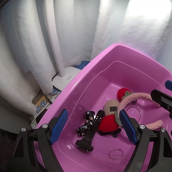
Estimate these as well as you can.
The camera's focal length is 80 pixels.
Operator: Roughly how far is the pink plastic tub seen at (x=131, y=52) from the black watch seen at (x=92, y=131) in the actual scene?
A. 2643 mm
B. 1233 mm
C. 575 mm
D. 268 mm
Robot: D
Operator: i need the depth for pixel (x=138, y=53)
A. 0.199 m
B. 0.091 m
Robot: A
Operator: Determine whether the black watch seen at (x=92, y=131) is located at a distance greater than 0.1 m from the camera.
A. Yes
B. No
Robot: A
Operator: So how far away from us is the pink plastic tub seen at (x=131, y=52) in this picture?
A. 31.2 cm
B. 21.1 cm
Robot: B
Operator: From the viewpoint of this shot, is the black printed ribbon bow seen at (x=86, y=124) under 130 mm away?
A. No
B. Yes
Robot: A
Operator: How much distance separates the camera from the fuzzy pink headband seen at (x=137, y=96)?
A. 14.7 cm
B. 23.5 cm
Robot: B
